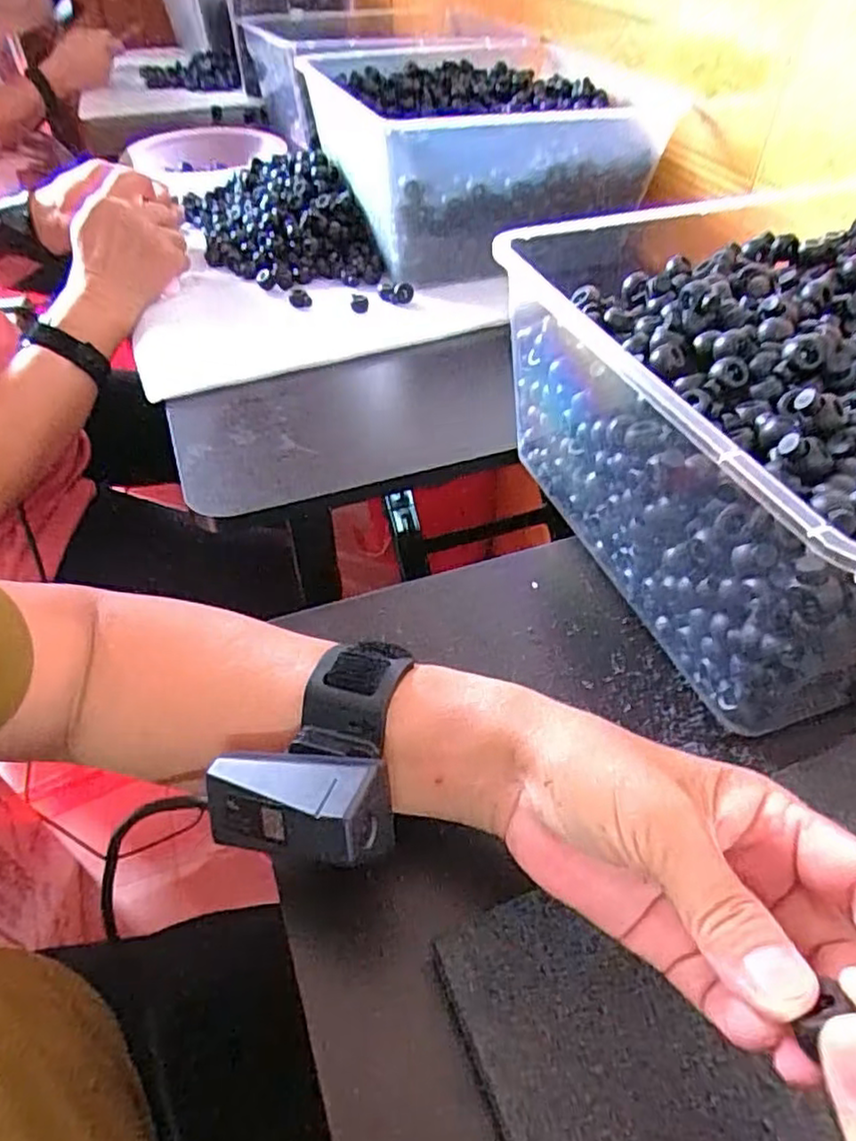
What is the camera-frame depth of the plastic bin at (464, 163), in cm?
73.7
